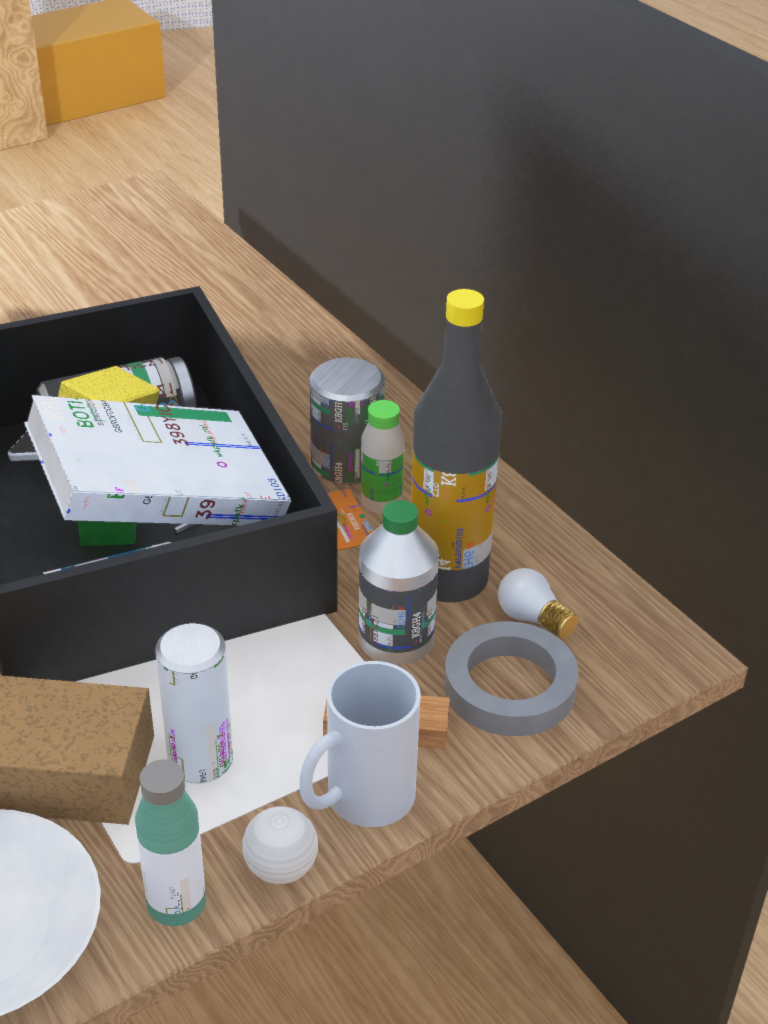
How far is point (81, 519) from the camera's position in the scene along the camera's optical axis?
120.8 centimetres

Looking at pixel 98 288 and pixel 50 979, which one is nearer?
pixel 50 979

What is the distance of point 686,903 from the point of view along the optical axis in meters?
1.711

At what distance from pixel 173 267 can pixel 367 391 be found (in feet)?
1.629

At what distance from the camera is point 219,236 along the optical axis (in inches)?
73.84

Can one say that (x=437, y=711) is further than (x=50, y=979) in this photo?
Yes

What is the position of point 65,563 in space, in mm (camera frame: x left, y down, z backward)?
(300, 48, -1382)

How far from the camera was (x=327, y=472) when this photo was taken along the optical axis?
147.8 cm

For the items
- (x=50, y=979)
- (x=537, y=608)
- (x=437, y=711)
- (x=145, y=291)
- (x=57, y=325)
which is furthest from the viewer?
(x=145, y=291)

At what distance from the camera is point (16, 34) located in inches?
146.63

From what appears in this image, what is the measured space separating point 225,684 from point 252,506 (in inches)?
7.90

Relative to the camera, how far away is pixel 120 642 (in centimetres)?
126.0

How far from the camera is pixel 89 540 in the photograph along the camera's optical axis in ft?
4.588

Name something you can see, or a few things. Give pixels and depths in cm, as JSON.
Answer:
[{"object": "bottle", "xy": [398, 587], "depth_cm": 123.3}]

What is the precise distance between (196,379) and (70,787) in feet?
1.967

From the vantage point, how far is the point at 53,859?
3.632 feet

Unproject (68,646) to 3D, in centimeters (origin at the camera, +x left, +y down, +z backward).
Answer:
(26.6, 11.3, -124.0)

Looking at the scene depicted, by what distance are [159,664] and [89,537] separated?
1.053 feet
